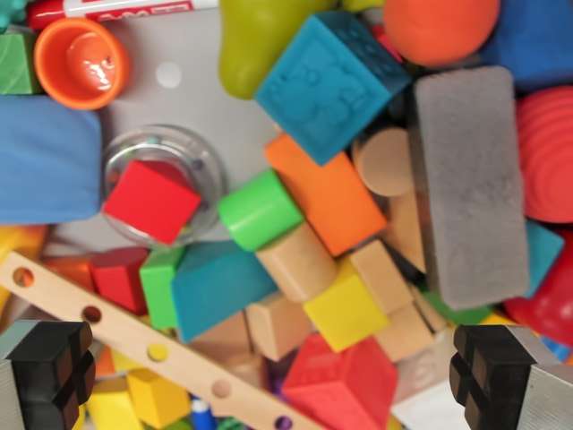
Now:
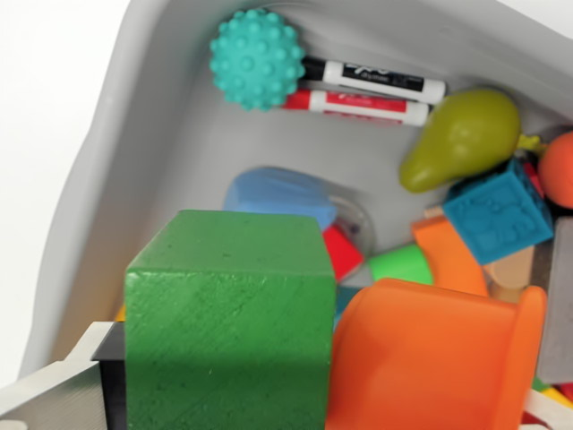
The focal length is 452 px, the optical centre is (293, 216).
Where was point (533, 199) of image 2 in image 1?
[362, 53]
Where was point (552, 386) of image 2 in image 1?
[496, 314]
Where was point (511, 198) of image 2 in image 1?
[326, 57]
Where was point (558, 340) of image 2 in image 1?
[457, 248]
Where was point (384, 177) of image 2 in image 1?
[209, 88]
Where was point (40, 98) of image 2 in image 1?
out of view
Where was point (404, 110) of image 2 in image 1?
out of view
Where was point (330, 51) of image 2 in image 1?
out of view
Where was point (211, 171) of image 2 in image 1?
out of view
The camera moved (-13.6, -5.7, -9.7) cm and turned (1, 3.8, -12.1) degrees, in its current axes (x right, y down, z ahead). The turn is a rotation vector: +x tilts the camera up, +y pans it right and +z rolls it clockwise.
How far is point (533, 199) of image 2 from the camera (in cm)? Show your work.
Same point in image 1: (362, 53)
Lens distortion: small
Without the rotation = (362, 53) rotated by (-1, -3.8, 12.1) degrees = (363, 78)
Shift in x = 363 - 533 = -170 px
Pixels from centre = 363 - 293 = 70 px
Depth = (focal length * move right - pixels from centre * move ahead) / shift = (452 * (-13.6) - 70 * (-9.7)) / (-170) = (-6147.2 - (-679)) / (-170) = -5468.2 / (-170) = 32.2 cm
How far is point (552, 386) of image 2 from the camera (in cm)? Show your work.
Same point in image 1: (496, 314)
Lens distortion: small
Without the rotation = (496, 314) rotated by (-1, -3.8, 12.1) degrees = (437, 356)
Shift in x = 437 - 552 = -115 px
Pixels from centre = 437 - 293 = 144 px
Depth = (focal length * move right - pixels from centre * move ahead) / shift = (452 * (-13.6) - 144 * (-9.7)) / (-115) = (-6147.2 - (-1396.8)) / (-115) = -4750.4 / (-115) = 41.3 cm
